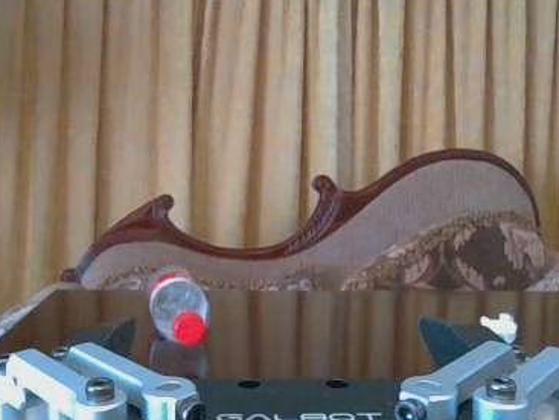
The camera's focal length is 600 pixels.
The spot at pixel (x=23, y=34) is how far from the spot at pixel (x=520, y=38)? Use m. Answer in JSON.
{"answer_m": 2.20}
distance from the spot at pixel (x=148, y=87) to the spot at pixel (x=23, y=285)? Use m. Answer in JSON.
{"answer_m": 1.00}
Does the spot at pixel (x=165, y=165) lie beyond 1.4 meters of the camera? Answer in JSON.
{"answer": true}
